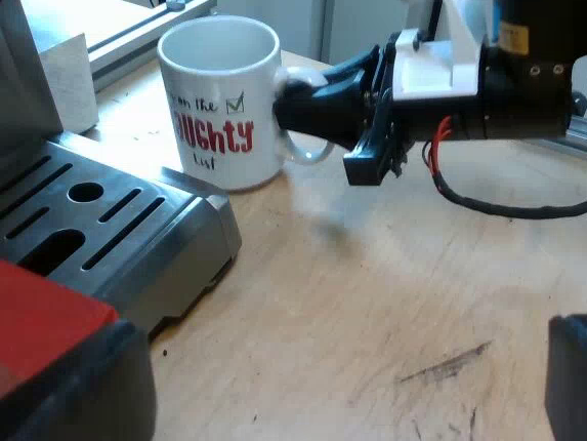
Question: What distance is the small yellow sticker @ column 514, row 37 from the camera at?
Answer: 32.9 cm

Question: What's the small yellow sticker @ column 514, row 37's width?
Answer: 1.5 cm

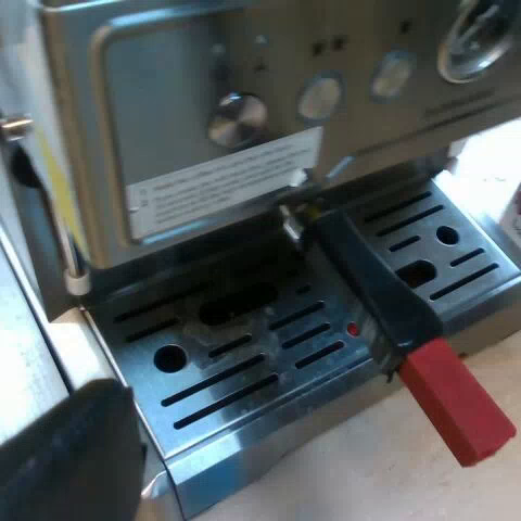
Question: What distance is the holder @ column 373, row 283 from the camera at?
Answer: 26.6 cm

